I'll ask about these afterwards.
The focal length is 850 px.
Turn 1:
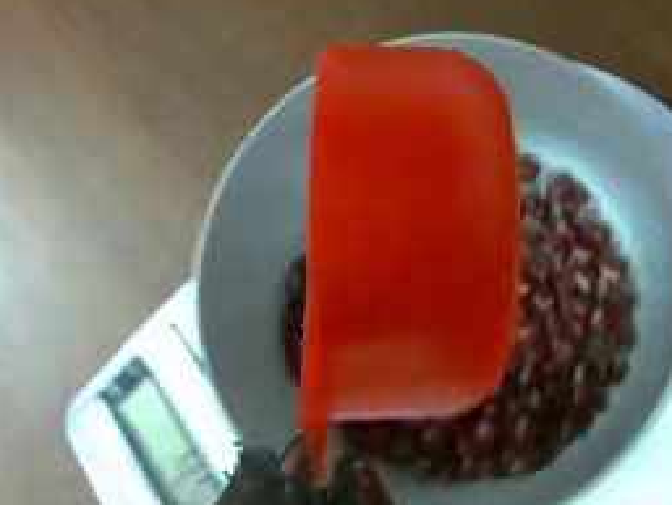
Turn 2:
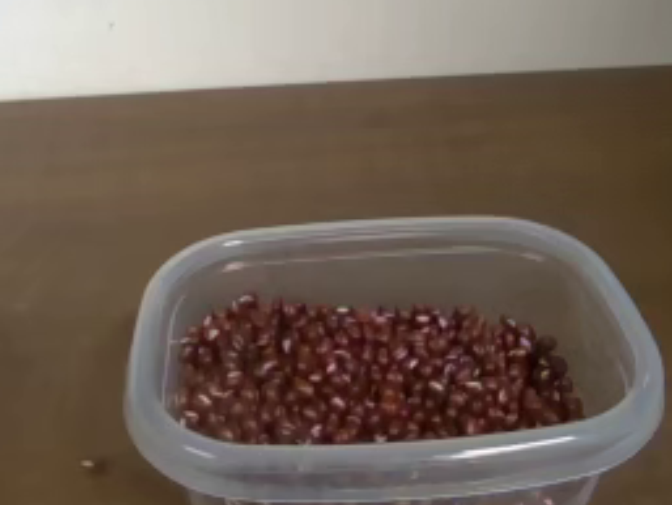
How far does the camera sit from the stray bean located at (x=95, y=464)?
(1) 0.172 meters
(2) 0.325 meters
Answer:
2
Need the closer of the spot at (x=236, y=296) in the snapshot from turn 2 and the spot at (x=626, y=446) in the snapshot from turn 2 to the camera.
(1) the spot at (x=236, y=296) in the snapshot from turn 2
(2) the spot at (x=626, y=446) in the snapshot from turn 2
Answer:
2
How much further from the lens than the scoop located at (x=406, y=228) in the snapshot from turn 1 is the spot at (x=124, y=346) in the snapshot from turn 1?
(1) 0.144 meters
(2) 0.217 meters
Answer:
2
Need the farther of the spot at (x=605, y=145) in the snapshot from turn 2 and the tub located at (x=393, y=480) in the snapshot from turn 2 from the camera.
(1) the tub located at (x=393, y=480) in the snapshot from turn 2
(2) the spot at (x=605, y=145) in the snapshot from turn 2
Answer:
2
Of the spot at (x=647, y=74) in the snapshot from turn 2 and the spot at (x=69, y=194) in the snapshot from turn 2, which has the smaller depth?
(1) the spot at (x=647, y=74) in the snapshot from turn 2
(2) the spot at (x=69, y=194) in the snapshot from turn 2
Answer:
2
